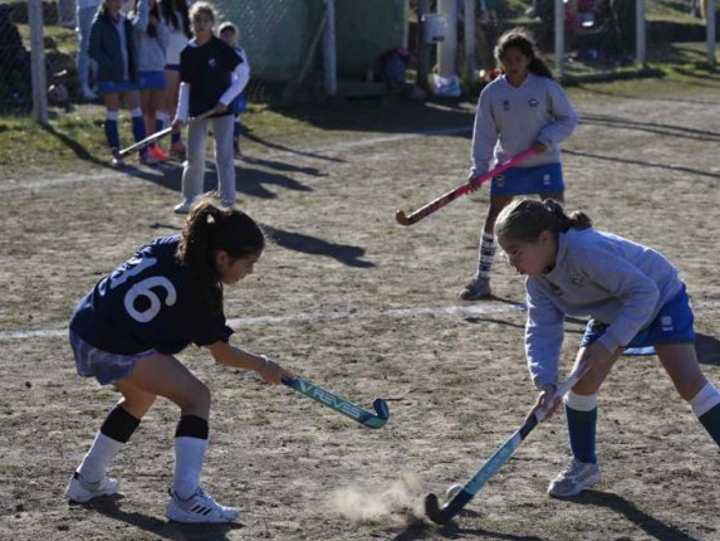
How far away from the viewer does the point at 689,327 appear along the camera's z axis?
588cm

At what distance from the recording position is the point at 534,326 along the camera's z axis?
19.5ft

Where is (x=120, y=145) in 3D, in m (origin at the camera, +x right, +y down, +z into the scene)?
(-2.50, -1.30, 15.91)

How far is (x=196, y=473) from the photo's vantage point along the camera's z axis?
566 cm

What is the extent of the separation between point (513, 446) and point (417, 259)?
17.3 feet

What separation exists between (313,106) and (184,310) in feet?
47.0

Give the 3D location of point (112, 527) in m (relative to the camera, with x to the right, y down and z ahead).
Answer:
(-0.92, 0.95, 5.68)

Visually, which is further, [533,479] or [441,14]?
[441,14]

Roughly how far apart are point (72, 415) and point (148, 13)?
9581 millimetres

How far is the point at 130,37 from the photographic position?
1544 centimetres

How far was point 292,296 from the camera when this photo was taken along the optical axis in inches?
386

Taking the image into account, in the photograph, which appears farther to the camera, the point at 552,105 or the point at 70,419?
the point at 552,105

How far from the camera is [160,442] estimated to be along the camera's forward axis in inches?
266

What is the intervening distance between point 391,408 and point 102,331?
6.99 ft

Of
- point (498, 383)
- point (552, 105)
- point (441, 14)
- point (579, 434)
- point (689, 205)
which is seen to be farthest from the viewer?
point (441, 14)

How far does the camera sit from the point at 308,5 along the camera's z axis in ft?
66.4

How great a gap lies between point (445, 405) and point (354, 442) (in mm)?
740

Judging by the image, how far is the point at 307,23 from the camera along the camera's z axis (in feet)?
66.5

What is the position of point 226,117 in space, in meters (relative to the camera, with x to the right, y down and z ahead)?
(-1.10, -1.26, 12.61)

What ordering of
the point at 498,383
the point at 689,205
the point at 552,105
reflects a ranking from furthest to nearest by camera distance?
the point at 689,205 > the point at 552,105 > the point at 498,383

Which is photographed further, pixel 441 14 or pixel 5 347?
pixel 441 14

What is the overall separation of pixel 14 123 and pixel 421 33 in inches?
246

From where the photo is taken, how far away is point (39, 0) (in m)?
16.8
